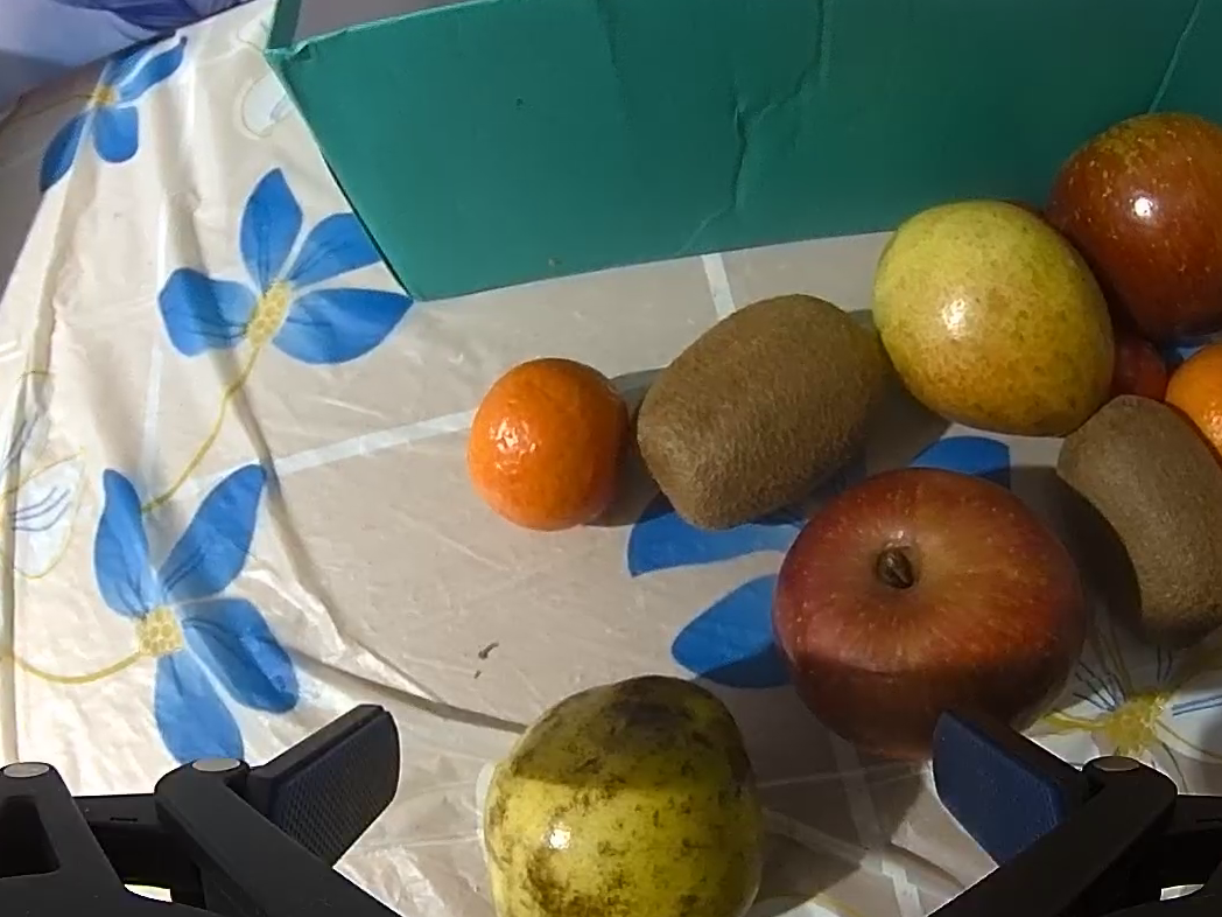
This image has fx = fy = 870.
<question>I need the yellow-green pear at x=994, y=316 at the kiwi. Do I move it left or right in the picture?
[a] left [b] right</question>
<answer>[a] left</answer>
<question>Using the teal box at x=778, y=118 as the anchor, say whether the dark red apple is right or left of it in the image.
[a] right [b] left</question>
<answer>[a] right</answer>
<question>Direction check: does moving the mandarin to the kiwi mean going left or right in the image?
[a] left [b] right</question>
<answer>[b] right</answer>
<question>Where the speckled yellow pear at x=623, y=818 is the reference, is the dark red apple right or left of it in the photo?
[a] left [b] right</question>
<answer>[b] right</answer>
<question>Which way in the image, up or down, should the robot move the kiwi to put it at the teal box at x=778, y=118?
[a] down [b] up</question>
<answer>[b] up</answer>
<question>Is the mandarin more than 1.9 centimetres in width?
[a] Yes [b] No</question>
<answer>[a] Yes</answer>
